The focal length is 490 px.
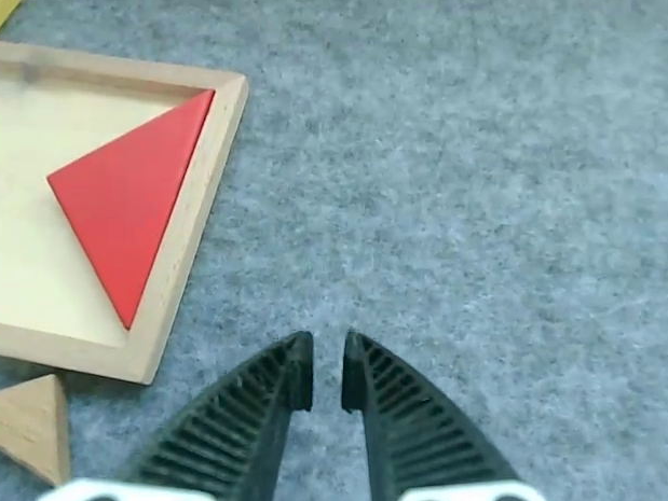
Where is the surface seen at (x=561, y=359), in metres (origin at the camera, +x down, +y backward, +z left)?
(0.035, -0.155, -0.073)

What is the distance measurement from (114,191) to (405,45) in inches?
5.10

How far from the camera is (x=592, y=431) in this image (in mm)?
147

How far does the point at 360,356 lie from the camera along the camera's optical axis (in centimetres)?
11.5

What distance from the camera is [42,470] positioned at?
14.1cm

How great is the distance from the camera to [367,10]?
21.4 cm

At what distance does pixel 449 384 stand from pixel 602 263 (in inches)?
2.67

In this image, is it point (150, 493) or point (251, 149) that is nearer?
point (150, 493)

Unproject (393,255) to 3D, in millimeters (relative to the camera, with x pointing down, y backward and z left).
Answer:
(2, -170, -21)

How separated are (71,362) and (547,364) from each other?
15.0 cm

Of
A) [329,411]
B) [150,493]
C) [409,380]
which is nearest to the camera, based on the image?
[150,493]

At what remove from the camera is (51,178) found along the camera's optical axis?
0.580 ft

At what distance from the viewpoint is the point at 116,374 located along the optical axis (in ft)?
0.498

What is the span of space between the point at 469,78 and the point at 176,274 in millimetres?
137

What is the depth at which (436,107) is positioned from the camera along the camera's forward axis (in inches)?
7.60

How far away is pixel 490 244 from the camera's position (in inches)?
6.69

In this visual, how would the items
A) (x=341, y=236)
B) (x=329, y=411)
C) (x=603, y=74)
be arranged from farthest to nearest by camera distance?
(x=603, y=74)
(x=341, y=236)
(x=329, y=411)

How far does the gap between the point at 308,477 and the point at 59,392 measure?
82mm

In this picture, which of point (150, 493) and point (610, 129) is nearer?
point (150, 493)

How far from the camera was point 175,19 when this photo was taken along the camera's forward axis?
217 millimetres

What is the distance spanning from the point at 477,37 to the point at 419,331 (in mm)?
129

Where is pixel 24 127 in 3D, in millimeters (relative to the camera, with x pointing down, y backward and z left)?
(-49, -196, 123)

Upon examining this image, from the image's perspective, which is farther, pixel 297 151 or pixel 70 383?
pixel 297 151
